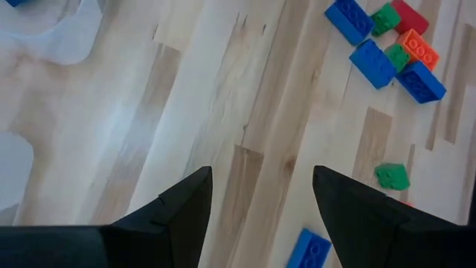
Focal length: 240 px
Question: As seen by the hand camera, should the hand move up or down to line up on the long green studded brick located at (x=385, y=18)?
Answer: up

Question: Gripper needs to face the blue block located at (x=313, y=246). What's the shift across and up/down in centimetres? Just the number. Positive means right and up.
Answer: (7.6, -16.3)

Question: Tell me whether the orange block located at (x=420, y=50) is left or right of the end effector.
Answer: right

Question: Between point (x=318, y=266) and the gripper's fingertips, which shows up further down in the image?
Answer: point (x=318, y=266)

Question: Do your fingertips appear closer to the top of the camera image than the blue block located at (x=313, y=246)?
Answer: yes

